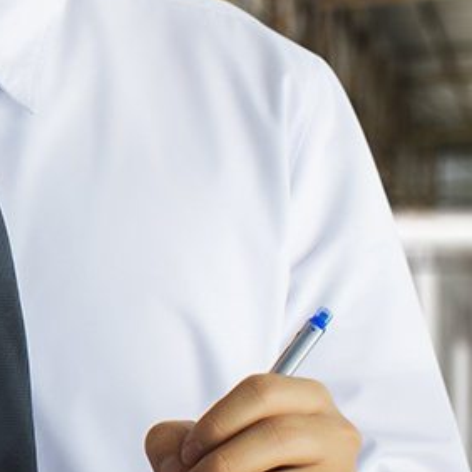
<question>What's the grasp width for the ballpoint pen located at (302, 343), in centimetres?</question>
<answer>0.9cm</answer>
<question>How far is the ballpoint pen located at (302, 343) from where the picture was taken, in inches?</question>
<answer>29.7in</answer>
